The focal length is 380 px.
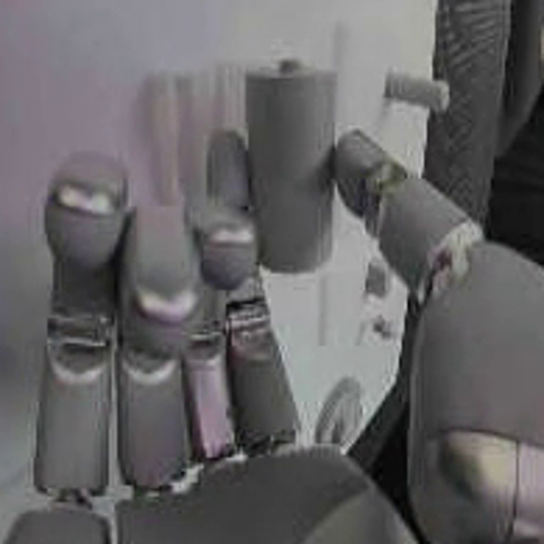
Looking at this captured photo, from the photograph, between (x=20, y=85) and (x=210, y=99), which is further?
(x=210, y=99)

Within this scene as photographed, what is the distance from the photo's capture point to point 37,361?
0.119 meters

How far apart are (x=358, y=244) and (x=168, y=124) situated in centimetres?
16.9

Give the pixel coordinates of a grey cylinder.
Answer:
(291, 163)

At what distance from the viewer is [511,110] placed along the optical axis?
3.648 ft

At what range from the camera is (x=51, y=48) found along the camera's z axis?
0.095 meters

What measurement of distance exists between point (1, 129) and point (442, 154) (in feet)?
1.291

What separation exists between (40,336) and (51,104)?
0.204ft

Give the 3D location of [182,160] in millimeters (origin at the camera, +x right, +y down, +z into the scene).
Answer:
(-35, -34, 142)

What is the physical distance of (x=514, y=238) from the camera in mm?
1404

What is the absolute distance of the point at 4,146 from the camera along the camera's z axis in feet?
0.306

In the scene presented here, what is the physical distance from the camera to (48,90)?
3.87 inches

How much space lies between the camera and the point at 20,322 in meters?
0.111

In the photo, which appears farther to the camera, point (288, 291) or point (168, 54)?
point (288, 291)

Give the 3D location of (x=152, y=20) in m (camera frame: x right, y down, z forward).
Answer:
(-0.043, -0.068, 0.115)

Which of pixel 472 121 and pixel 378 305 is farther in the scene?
pixel 472 121

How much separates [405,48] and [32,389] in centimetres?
27.9

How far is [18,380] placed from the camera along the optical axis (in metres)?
0.115
